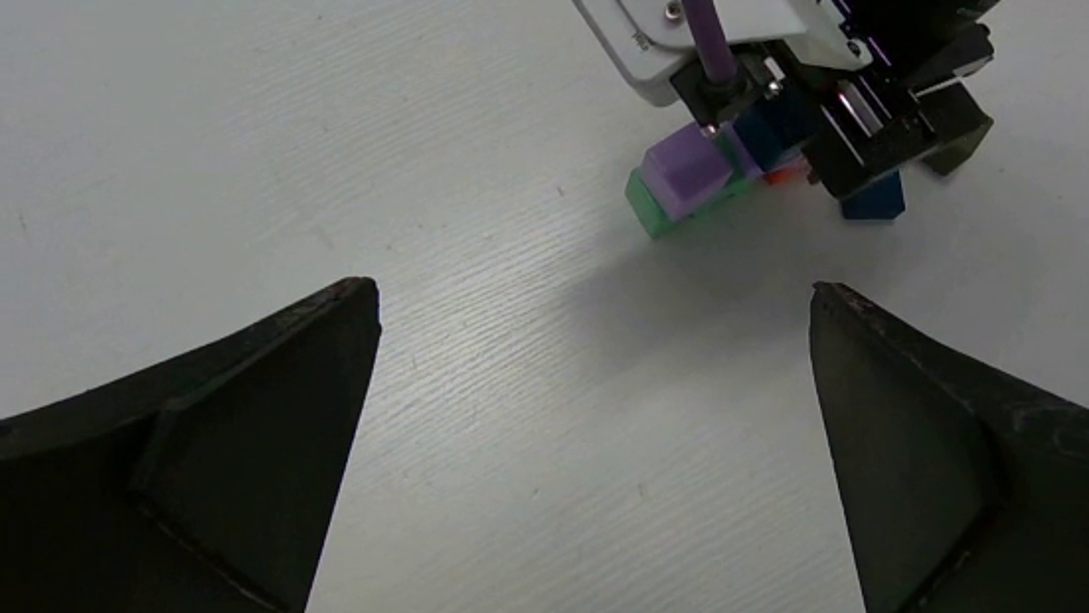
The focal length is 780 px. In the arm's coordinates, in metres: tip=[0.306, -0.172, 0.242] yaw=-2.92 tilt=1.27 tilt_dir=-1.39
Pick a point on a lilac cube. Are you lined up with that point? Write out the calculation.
Lilac cube: at (686, 169)
Spot straight below the gripper: (544, 429)
Gap right in the picture ≈ 0.058 m
Gap up in the picture ≈ 0.108 m
Picture right, in the arm's axes = (cos(yaw), sin(yaw)) = (cos(-2.92), sin(-2.92)) = (-0.976, -0.220)
Picture up, in the arm's axes = (-sin(yaw), cos(yaw)) = (0.220, -0.976)
Move = gap right × picture right + gap up × picture up = 0.058 × (-0.976, -0.220) + 0.108 × (0.220, -0.976) = (-0.033, -0.118) m
Goal = tip + move = (0.306, -0.172) + (-0.033, -0.118) = (0.273, -0.290) m
Length of the move = √((-0.033)² + (-0.118)²) = 0.123 m
Lined up (within 0.02 m)? 0.123 ≥ 0.02, so no
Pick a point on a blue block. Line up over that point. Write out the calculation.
Blue block: at (880, 202)
Spot straight below the gripper: (544, 429)
Gap right in the picture ≈ 0.171 m
Gap up in the picture ≈ 0.115 m
Picture right, in the arm's axes = (cos(yaw), sin(yaw)) = (cos(-2.92), sin(-2.92)) = (-0.976, -0.220)
Picture up, in the arm's axes = (-sin(yaw), cos(yaw)) = (0.220, -0.976)
Move = gap right × picture right + gap up × picture up = 0.171 × (-0.976, -0.220) + 0.115 × (0.220, -0.976) = (-0.142, -0.150) m
Goal = tip + move = (0.306, -0.172) + (-0.142, -0.150) = (0.164, -0.322) m
Length of the move = √((-0.142)² + (-0.150)²) = 0.207 m
Lined up already (within 0.02 m)? 0.207 ≥ 0.02, so no
